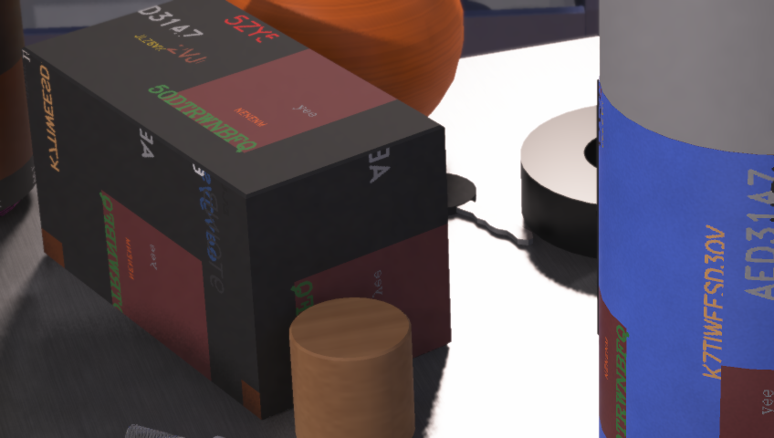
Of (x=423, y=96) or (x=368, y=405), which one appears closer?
(x=368, y=405)

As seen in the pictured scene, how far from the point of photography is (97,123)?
0.78 meters

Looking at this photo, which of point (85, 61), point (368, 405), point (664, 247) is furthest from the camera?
point (85, 61)

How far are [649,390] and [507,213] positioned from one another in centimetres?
25.8

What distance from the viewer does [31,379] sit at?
0.78 meters

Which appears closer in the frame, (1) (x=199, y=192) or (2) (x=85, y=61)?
(1) (x=199, y=192)

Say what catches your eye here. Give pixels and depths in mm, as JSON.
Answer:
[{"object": "box", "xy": [234, 187], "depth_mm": 726}]

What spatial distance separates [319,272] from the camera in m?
0.75

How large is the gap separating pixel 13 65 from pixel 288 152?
0.460ft

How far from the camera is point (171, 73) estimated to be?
78.9cm

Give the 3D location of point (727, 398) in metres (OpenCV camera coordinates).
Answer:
(0.074, 0.039, 0.590)

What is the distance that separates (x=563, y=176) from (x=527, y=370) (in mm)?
85

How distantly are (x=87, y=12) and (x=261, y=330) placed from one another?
163.7 centimetres

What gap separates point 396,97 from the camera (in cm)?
86.3

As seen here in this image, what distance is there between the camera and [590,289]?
0.81m

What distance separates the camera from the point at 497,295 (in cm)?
81.1

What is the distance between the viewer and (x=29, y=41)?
6.779 ft

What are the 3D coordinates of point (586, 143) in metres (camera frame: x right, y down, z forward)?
(0.063, -0.024, 0.855)
